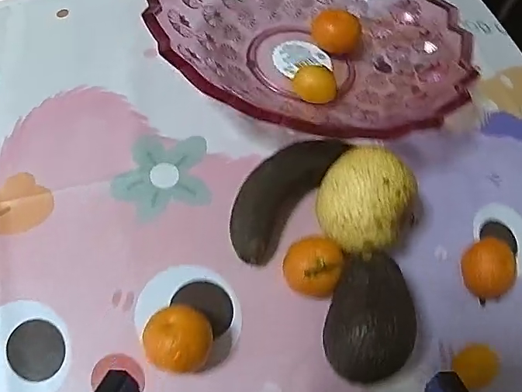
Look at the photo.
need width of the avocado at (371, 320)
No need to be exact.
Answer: 5 cm
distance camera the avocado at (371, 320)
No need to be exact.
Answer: 27 cm
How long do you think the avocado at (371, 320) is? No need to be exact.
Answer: 8 cm
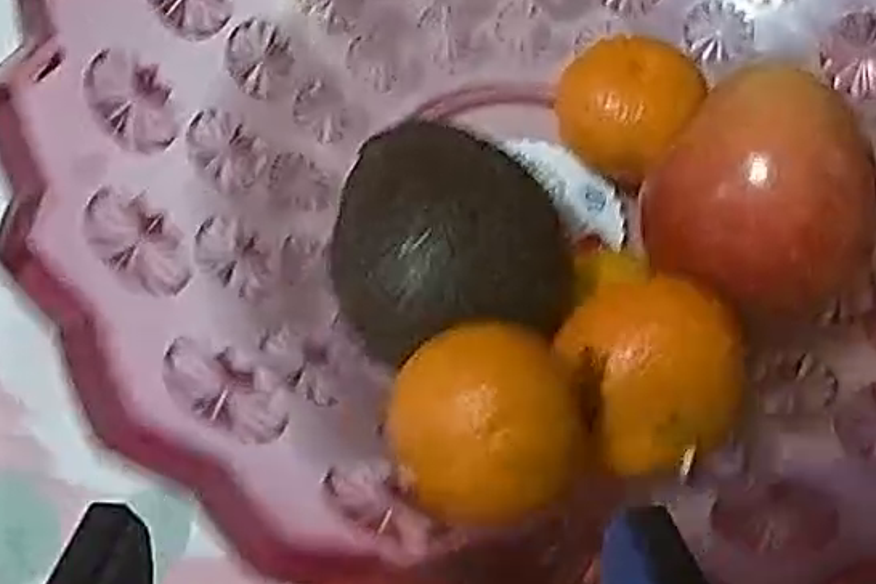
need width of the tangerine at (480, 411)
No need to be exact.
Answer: 4 cm
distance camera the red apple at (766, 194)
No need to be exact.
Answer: 21 cm
